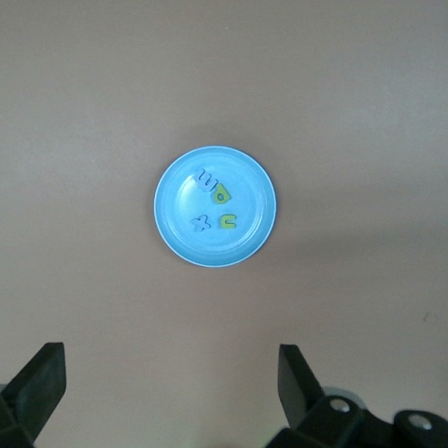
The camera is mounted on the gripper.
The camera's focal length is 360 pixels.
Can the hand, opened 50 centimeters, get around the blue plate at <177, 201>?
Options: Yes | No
Yes
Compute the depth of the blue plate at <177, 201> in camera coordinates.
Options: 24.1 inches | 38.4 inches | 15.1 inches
24.1 inches
